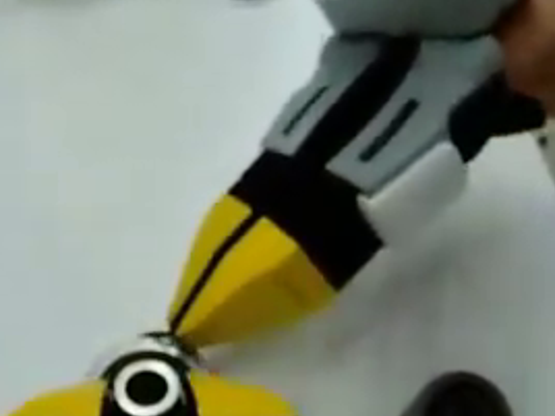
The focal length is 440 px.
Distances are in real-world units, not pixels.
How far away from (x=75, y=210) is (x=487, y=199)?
9.28 inches

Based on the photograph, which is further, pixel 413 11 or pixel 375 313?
pixel 375 313

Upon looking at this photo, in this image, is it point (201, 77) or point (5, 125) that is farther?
point (201, 77)

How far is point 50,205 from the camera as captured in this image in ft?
0.67

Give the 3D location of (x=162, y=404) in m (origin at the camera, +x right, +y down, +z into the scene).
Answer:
(-0.029, 0.056, 0.112)

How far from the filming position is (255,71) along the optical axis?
35.7 cm

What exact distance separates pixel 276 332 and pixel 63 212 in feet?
0.40

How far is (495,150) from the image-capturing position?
0.30m

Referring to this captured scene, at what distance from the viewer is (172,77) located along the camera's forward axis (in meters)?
0.34

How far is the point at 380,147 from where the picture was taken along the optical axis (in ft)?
0.41

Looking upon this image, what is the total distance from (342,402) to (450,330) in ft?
0.20

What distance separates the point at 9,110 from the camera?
10.93 inches

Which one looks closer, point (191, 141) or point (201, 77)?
point (191, 141)

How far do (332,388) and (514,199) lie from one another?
18.1 cm

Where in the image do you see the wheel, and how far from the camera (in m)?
(148,394), 0.115 m

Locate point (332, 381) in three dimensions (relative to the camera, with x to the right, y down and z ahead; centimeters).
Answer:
(2.3, 6.2, 15.1)

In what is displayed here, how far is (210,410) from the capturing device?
0.301ft

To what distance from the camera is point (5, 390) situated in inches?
4.89
